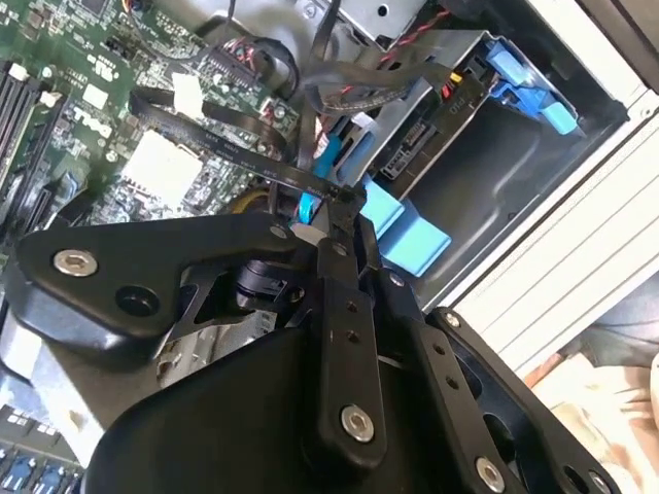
### What depth would a depth sensor at the camera report for the spot at pixel (593, 78)?
15.2 cm

### Please compare the spot at pixel (291, 103) and the spot at pixel (201, 274) and say which is nearer to the camera.
the spot at pixel (201, 274)

### Depth of the spot at pixel (18, 443) from the viewer?
28.2 cm

### How far is the spot at pixel (561, 29) located from the spot at pixel (605, 241)?
32.0 cm

### At what distance from the camera does the spot at pixel (561, 29) appear?
14.2 cm

